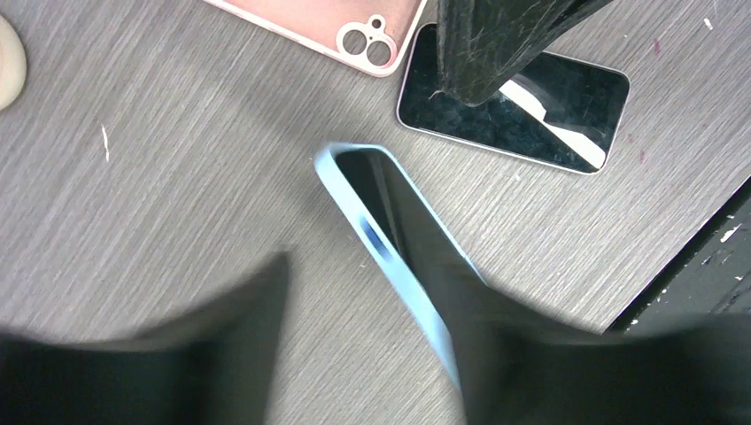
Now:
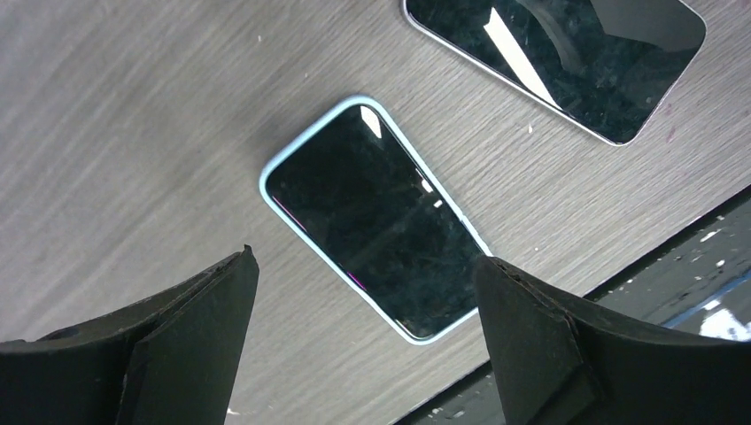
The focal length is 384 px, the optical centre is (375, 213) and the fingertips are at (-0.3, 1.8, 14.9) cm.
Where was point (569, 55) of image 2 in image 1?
[526, 119]
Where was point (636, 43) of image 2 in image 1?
[575, 99]
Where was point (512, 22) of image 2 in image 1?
[474, 110]
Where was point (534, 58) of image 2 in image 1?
[500, 128]
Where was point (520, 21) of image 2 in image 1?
[480, 107]
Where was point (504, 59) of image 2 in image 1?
[478, 133]
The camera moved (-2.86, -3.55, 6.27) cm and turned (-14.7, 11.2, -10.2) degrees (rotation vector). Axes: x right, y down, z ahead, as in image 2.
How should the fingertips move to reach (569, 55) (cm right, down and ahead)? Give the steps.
In image 1: (526, 119)
Lens distortion: small
With the camera's turn undone = (526, 119) rotated by (14.7, -11.2, 10.2) degrees = (477, 39)
Disparity in x = 477 - 569 = -92 px
Pixels from centre = 477 - 375 = 102 px
Depth = (focal length · move right - pixels from centre · move ahead) / disparity = (384 · (-2.86) - 102 · 6.27) / (-92) = (-1098.24 - 639.54) / (-92) = -1737.78 / (-92) = 18.9 cm
Right of the camera = (x - centre x) · depth / focal length = (569 - 375) · 18.9 / 384 = 9.5 cm
Down from the camera = (y - centre y) · depth / focal length = (55 - 213) · 18.9 / 384 = -7.8 cm
Offset = (right, down, depth) - fingertips = (9.5, -7.8, 18.9) - (-0.3, 1.8, 14.9) = (9.8, -9.6, 4.0) cm
Between the fingers? no
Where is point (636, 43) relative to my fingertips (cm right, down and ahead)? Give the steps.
In image 1: (575, 99)
Lens distortion: small
With the camera's turn undone = (575, 99) rotated by (14.7, -11.2, 10.2) degrees = (527, 30)
Disparity in x = 527 - 636 = -109 px
Pixels from centre = 527 - 375 = 152 px
Depth = (focal length · move right - pixels from centre · move ahead) / disparity = (384 · (-2.86) - 152 · 6.27) / (-109) = (-1098.24 - 953.04) / (-109) = -2051.28 / (-109) = 18.8 cm
Right of the camera ≈ 13.0 cm
Down from the camera ≈ -8.4 cm
Offset = (right, down, depth) - fingertips = (13.0, -8.4, 18.8) - (-0.3, 1.8, 14.9) = (13.3, -10.2, 3.9) cm
Between the fingers? no
